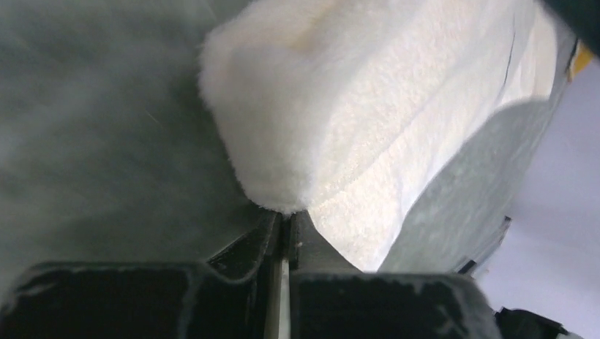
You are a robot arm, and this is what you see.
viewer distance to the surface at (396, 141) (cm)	19
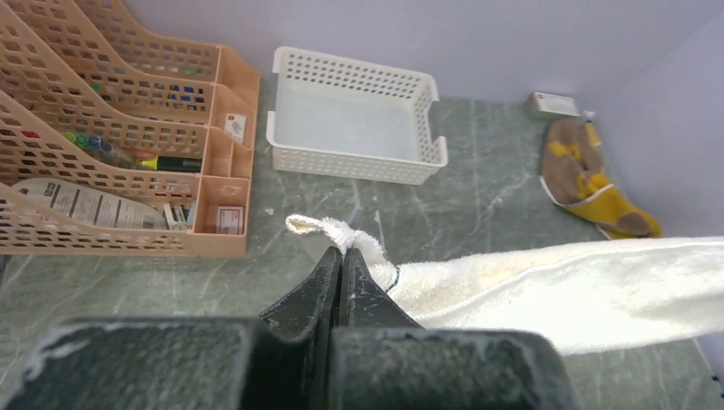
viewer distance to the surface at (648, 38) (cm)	74
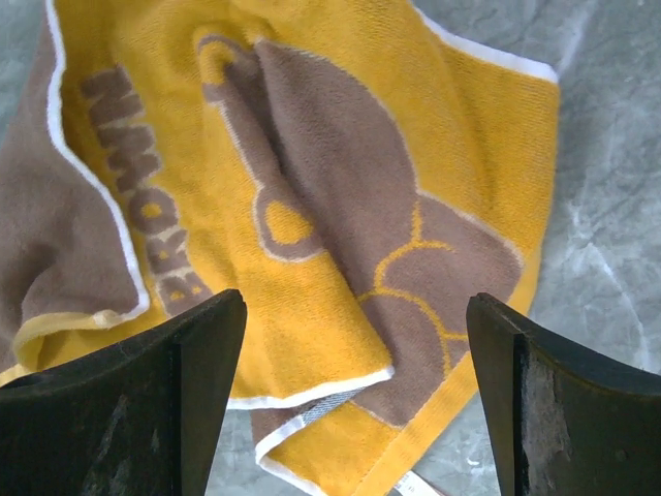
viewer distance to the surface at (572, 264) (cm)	19
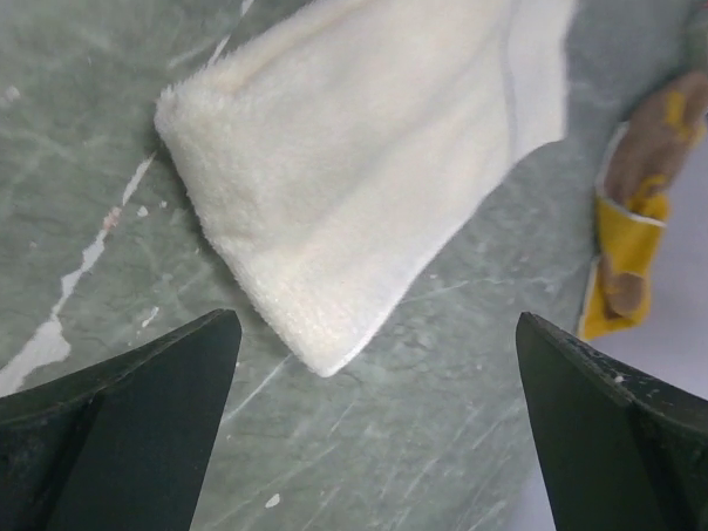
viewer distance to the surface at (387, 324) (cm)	35
